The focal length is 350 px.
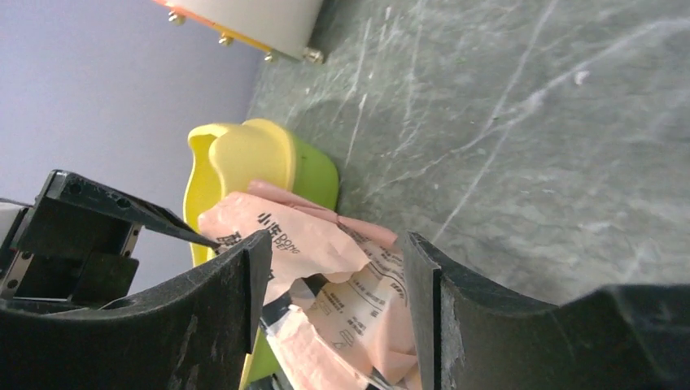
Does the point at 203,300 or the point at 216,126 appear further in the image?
the point at 216,126

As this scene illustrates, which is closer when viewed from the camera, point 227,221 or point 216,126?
point 227,221

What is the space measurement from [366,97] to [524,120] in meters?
0.23

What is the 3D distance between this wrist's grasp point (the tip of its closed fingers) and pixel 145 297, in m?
0.08

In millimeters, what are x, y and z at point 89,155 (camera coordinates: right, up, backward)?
(-564, 81, -751)

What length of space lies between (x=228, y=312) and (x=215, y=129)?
1.321 ft

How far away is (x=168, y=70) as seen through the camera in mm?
789

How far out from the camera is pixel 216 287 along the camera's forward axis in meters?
0.09

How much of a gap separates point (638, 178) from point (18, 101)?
95.3 centimetres

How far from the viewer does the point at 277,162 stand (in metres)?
0.41

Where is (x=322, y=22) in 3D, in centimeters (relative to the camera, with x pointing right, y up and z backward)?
(-4.9, 29.0, -59.6)

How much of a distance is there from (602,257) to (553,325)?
214 millimetres

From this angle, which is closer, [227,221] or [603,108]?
[603,108]

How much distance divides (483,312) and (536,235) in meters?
0.22

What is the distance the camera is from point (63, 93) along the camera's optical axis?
2.314ft

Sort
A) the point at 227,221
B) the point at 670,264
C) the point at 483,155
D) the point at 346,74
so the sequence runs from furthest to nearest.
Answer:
the point at 346,74 → the point at 227,221 → the point at 483,155 → the point at 670,264

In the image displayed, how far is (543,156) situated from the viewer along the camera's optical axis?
255 mm

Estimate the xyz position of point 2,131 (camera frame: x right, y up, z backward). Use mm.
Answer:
(-671, 120, -673)

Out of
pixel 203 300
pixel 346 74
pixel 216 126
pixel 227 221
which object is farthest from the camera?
pixel 346 74

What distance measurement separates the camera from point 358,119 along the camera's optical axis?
1.512ft

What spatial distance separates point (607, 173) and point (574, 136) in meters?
0.03

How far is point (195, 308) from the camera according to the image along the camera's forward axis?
78 millimetres

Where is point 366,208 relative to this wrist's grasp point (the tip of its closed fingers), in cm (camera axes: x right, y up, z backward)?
(2.4, 0.1, -26.8)

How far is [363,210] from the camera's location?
42.0cm

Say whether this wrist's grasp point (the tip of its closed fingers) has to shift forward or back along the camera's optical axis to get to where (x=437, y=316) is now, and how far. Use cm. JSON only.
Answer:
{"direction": "back", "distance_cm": 5.8}

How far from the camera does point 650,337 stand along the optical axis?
0.03 meters

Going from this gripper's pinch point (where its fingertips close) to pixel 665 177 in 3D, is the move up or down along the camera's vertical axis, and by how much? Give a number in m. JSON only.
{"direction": "up", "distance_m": 0.028}
